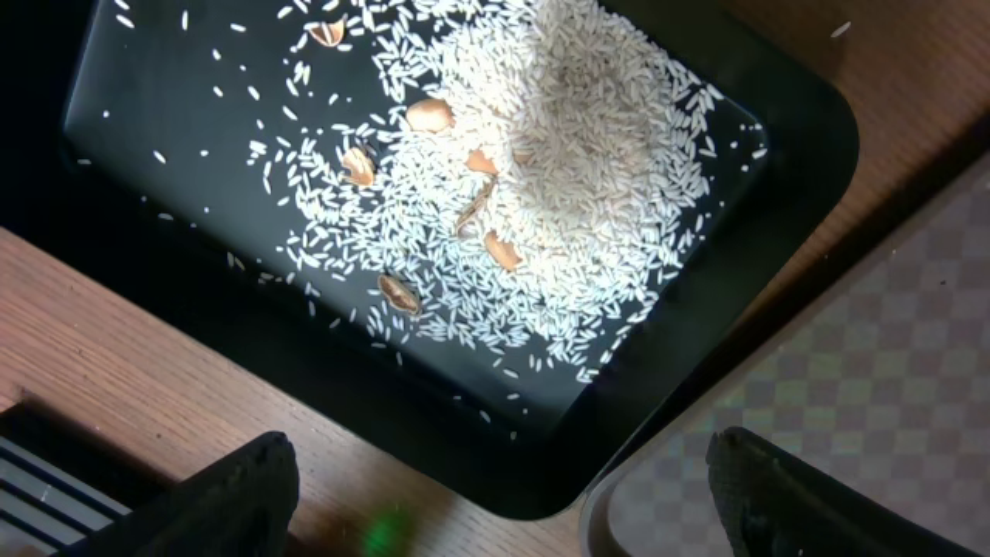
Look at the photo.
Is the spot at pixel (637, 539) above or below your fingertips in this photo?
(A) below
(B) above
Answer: (A)
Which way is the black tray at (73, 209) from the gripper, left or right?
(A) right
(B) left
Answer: (B)
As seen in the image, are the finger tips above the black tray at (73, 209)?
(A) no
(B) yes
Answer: (A)
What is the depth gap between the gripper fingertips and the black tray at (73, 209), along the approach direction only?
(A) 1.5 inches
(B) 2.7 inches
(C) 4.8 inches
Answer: (C)
